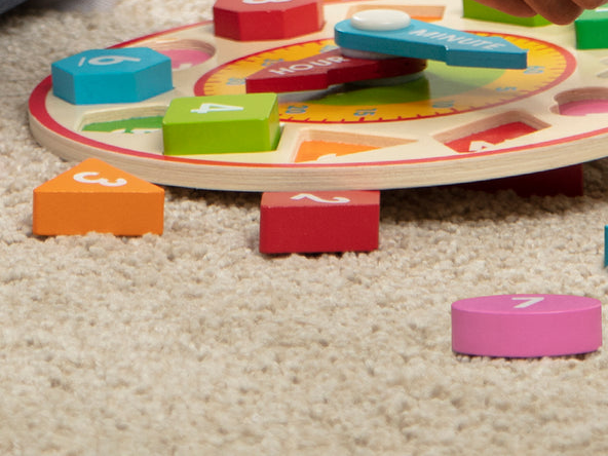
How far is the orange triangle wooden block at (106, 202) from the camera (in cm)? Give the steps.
Opposite edges: (33, 197), (164, 197)
Real size ≈ 5.1 cm
Apparent size = 164 - 33 = 131 px
Focal length ≈ 3230 px
Distance from the camera = focal length * real size / apparent size = 3230 * 5.1 / 131 = 125.7 cm
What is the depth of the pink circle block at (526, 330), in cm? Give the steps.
Opposite edges: (451, 325), (601, 325)
Real size ≈ 5.4 cm
Apparent size = 601 - 451 = 150 px
Distance from the camera = focal length * real size / apparent size = 3230 * 5.4 / 150 = 116.3 cm
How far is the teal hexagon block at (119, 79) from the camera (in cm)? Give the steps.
Opposite edges: (51, 80), (171, 72)
Real size ≈ 5.0 cm
Apparent size = sqrt((171 - 51)^2 + (80 - 72)^2) = 120 px
Distance from the camera = focal length * real size / apparent size = 3230 * 5.0 / 120 = 134.6 cm
